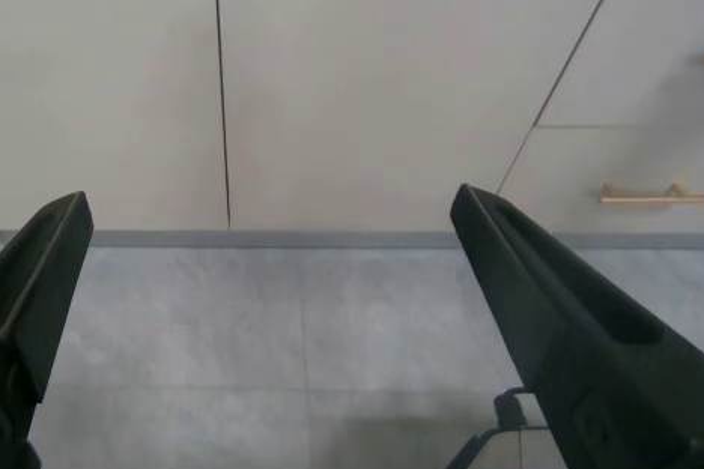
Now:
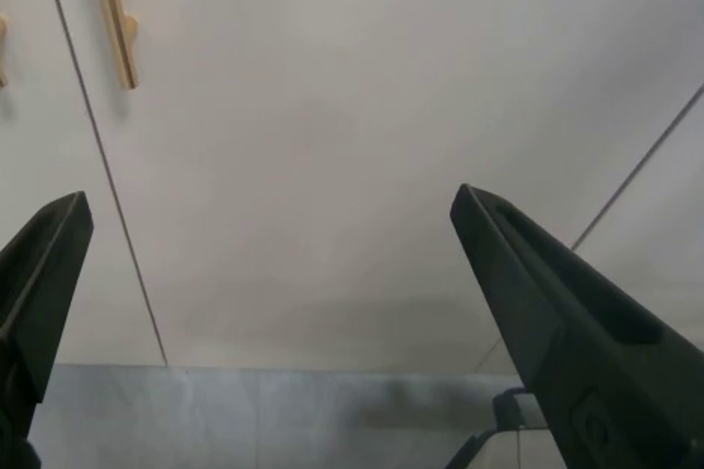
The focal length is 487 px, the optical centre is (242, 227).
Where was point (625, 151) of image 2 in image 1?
out of view
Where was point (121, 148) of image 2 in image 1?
out of view
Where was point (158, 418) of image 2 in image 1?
[218, 285]
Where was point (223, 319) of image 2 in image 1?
[282, 170]
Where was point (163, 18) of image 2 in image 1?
out of view
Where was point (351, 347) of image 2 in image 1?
[378, 201]
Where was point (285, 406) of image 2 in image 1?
[321, 273]
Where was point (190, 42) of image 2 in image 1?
out of view
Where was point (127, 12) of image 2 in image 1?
out of view
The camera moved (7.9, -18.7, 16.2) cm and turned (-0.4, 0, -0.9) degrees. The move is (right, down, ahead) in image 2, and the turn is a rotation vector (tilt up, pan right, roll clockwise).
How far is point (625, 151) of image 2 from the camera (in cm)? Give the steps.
Match in image 1: out of view, so can't triangulate
Depth ≈ 33.4 cm
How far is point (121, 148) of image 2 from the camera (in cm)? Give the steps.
Match in image 1: out of view, so can't triangulate
Depth ≈ 33.9 cm
